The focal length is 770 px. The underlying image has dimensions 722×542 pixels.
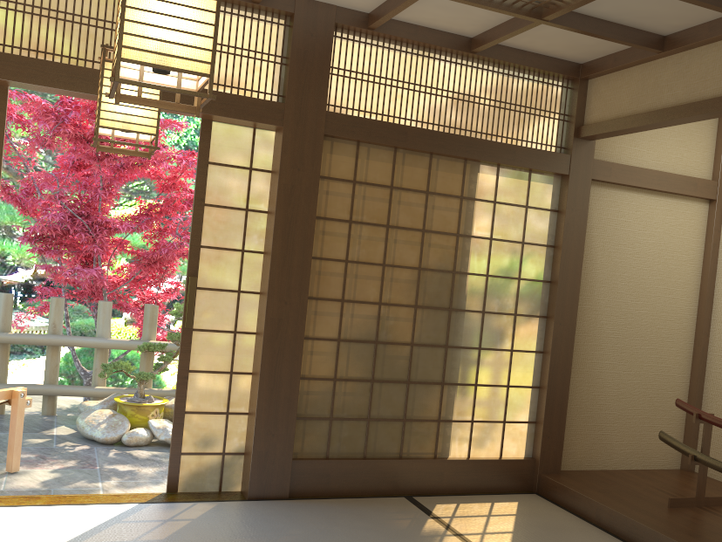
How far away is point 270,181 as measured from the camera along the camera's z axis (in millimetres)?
4769

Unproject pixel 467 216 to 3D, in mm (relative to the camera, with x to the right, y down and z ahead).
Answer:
(716, -367, 5165)

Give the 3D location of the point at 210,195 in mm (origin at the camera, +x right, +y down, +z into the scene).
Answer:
(-898, -453, 4666)

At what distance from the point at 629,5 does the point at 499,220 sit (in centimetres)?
162

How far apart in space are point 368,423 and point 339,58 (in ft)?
7.55

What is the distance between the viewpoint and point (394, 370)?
502 centimetres

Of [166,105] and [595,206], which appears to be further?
[595,206]

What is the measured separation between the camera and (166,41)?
182cm

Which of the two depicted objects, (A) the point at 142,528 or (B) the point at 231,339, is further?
(B) the point at 231,339

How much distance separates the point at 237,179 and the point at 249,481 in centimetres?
181

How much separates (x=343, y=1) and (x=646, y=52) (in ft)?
6.14

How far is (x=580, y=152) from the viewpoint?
535 cm

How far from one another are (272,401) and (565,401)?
212 cm

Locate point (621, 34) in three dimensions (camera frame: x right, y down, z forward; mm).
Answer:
(1508, -1369, 4463)

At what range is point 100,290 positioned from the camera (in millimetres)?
7474

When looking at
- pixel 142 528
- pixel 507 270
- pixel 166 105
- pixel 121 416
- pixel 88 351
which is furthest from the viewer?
pixel 88 351

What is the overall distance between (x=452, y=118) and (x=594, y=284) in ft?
5.25

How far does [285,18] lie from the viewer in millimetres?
4669

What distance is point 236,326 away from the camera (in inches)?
187

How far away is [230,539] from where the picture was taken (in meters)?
3.93

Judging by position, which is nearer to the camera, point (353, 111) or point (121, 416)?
point (353, 111)

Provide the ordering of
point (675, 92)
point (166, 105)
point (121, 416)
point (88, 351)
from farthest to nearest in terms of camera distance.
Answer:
point (88, 351)
point (121, 416)
point (675, 92)
point (166, 105)

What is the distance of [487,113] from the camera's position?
519 cm
